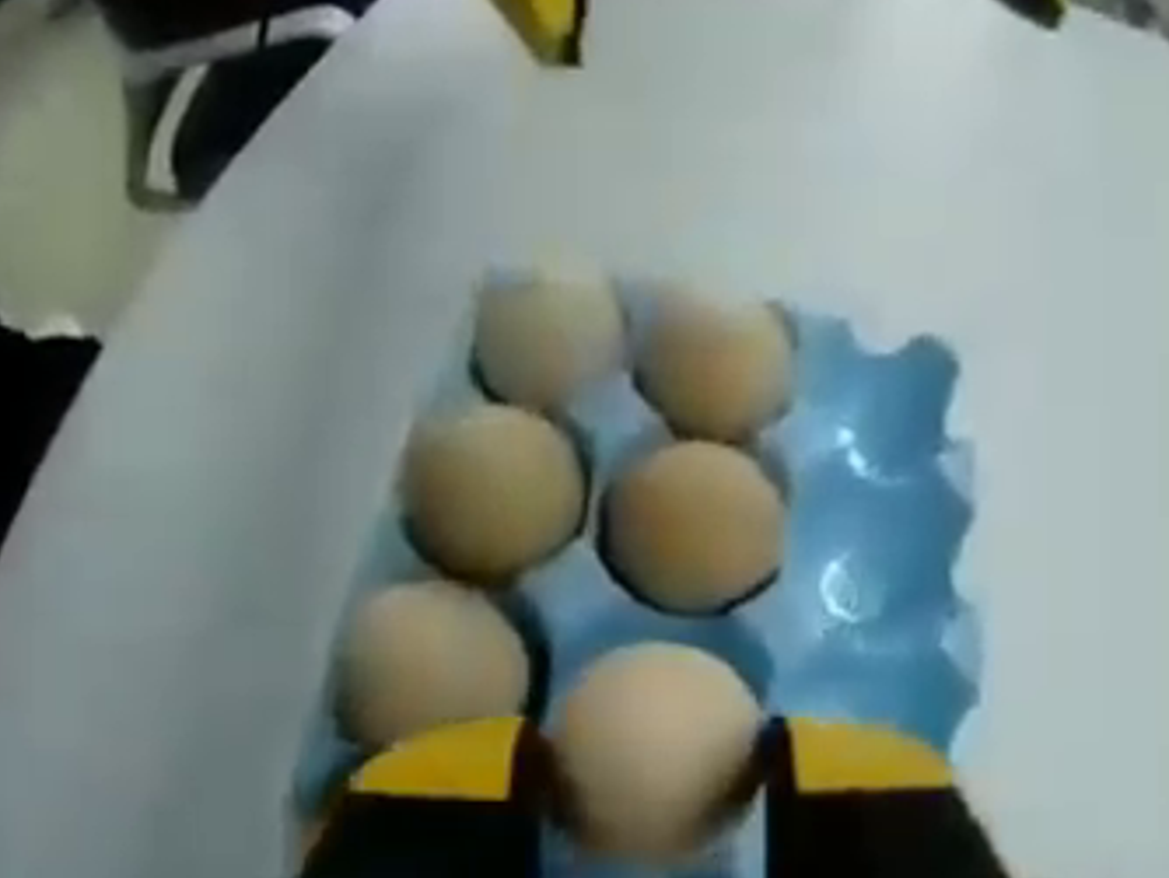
Q: If the tan egg @ (491, 473) stays put, which way does the brown egg @ (708, 362) go to reach it, right or left?
A: left
Q: In this photo, would you say the blue egg tray @ (848, 648) is down or up from the tan egg @ (491, 473)?
A: down
Q: Up or down in the image: which way must the blue egg tray @ (848, 648) move to reach the brown egg @ (708, 362)?
A: up
Q: which direction does the blue egg tray @ (848, 648) need to be dragged to reach the tan egg @ (491, 473), right or left?
A: left
Q: Can you confirm whether the tan egg @ (491, 473) is narrower than 1.8cm? Return a boolean.
A: false
